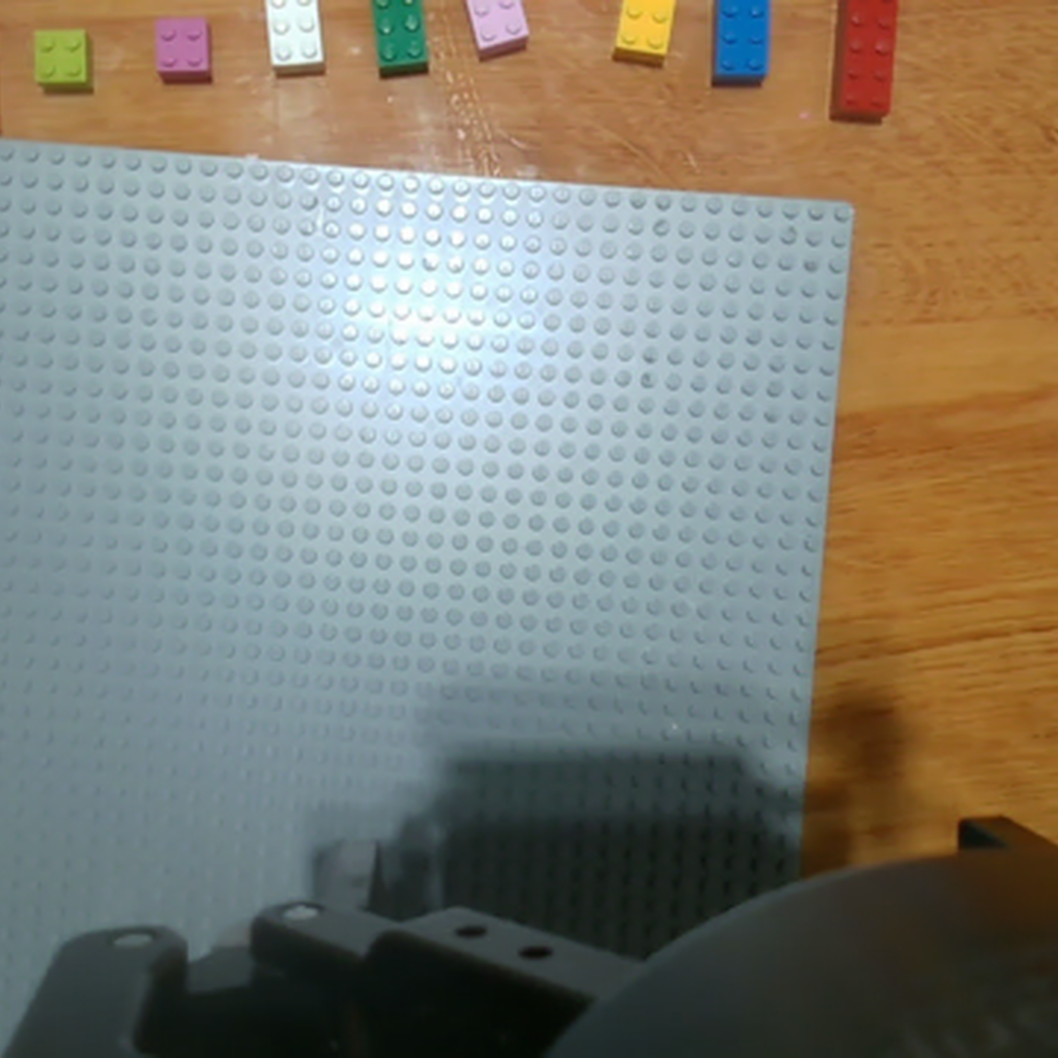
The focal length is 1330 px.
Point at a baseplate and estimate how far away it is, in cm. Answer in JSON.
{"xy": [224, 504], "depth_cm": 42.5}
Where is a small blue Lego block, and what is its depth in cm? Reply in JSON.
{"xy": [747, 57], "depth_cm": 41.4}
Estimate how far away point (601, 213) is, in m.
0.422
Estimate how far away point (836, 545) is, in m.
0.427
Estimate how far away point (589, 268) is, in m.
0.422
